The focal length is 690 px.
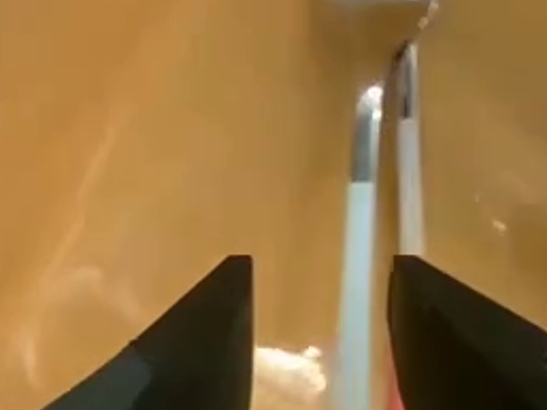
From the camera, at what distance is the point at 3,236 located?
0.149 metres

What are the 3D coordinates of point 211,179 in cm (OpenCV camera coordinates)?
(-1.5, -0.6, 16.4)

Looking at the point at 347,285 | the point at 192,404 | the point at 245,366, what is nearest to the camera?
the point at 192,404

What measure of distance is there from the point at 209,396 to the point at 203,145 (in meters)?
0.104

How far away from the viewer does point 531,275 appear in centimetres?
15.4

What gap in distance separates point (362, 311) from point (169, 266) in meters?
0.047

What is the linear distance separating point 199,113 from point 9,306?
6.4cm

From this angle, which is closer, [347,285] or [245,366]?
[245,366]

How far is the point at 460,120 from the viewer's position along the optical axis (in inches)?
6.10

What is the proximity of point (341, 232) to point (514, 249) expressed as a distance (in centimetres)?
3.9

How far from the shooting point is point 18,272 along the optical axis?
0.529ft

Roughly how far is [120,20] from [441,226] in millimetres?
84

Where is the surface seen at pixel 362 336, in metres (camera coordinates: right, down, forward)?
(0.020, 0.029, 0.155)

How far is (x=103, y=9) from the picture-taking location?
0.450 ft

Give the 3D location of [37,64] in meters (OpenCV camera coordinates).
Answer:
(-0.045, -0.027, 0.129)

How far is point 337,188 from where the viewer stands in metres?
0.159

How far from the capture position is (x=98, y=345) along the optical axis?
0.554 ft

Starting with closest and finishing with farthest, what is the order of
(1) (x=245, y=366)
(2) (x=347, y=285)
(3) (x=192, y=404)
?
(3) (x=192, y=404) < (1) (x=245, y=366) < (2) (x=347, y=285)

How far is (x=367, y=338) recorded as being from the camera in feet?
0.508

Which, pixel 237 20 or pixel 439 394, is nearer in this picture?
pixel 439 394

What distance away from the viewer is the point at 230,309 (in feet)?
0.280

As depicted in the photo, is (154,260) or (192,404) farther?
(154,260)

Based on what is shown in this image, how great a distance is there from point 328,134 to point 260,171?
18 millimetres
